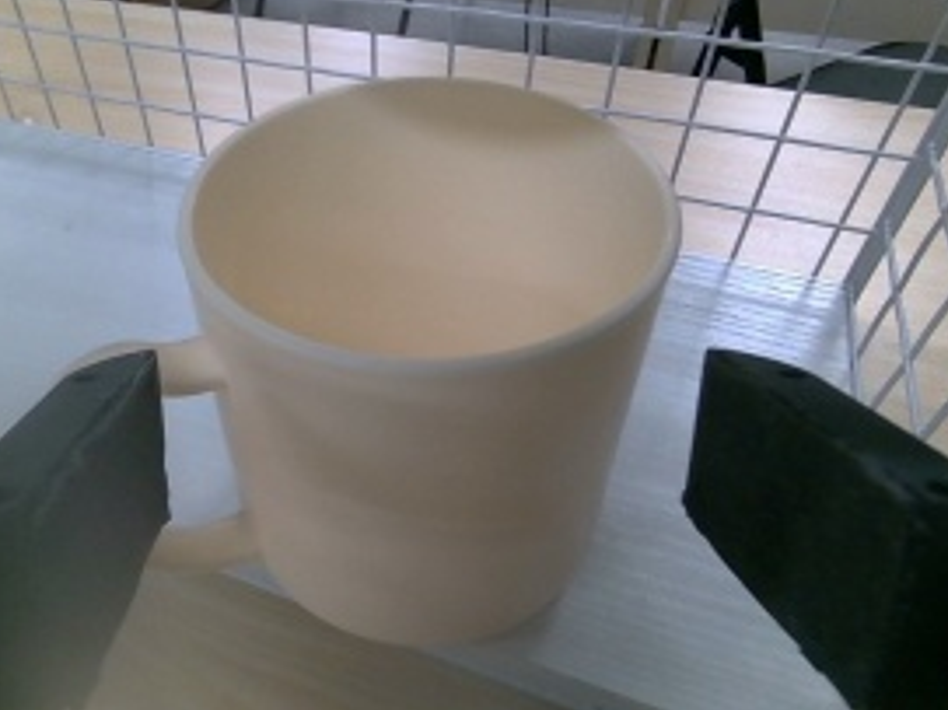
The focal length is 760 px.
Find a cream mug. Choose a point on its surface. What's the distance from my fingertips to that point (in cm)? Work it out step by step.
Where the fingertips would meet: pixel (422, 393), depth ~ 11.2 cm
Cream mug: pixel (428, 225), depth ~ 16.4 cm
Forward = object depth - fingertip depth = 16.4 - 11.2 = 5.2 cm
Right of the fingertips ~ 0.5 cm
Down from the fingertips ~ -3.3 cm
Distance = sqrt(forward**2 + right**2 + down**2) = sqrt(5.2**2 + 0.5**2 + (-3.3)**2) = 6.2 cm
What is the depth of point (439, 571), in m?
0.131
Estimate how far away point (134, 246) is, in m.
0.271
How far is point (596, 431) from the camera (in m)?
0.122
